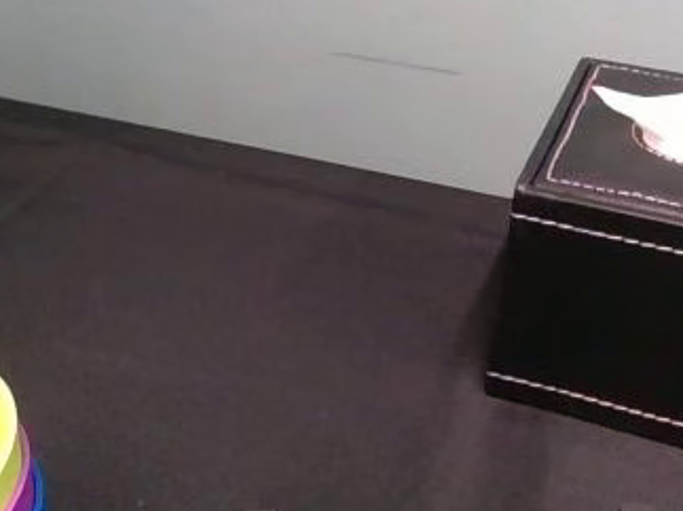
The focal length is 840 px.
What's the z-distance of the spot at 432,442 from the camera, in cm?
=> Somewhere near 30.8 centimeters.
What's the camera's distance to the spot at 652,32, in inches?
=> It's 24.5 inches away.
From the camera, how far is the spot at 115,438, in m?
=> Around 0.311 meters.
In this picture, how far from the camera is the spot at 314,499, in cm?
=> I'd estimate 28.8 centimeters.
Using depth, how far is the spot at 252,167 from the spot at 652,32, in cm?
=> Straight line: 34.5 centimeters.
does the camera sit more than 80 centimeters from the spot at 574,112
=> nope
